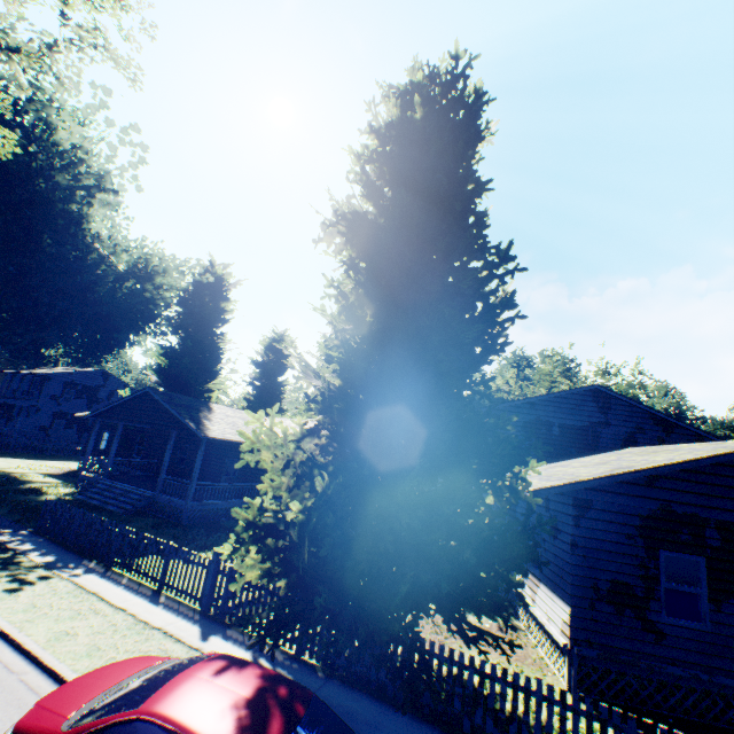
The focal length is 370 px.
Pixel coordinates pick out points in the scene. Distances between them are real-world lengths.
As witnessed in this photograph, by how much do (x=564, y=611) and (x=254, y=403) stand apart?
114ft

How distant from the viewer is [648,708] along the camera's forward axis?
845 centimetres

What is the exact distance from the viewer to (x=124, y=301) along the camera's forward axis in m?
31.3

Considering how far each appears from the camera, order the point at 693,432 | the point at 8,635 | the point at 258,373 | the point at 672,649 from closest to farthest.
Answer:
the point at 8,635
the point at 672,649
the point at 693,432
the point at 258,373

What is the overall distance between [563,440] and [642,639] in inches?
458

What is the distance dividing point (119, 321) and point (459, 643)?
114ft

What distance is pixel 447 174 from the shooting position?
8484 millimetres

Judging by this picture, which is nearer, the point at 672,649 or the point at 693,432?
the point at 672,649

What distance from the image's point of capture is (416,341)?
7254 millimetres

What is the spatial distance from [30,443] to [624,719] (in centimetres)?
5213

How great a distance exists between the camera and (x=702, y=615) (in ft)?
28.7

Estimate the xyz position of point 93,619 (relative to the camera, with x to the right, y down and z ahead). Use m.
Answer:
(-6.29, 5.81, 8.44)

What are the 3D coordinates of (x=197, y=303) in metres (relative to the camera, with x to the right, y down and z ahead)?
(-14.47, -5.44, 31.39)

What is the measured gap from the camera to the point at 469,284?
7938 millimetres

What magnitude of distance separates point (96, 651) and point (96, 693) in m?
3.34

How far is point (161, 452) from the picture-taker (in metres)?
27.8

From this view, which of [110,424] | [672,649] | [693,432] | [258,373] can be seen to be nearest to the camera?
[672,649]

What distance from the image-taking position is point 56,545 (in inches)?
501

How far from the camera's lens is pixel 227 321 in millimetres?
35125

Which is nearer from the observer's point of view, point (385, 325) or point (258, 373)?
point (385, 325)

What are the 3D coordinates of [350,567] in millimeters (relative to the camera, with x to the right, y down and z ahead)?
(-339, 4083, 7488)

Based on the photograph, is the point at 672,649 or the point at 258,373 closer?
the point at 672,649

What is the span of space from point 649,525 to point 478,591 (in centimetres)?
544
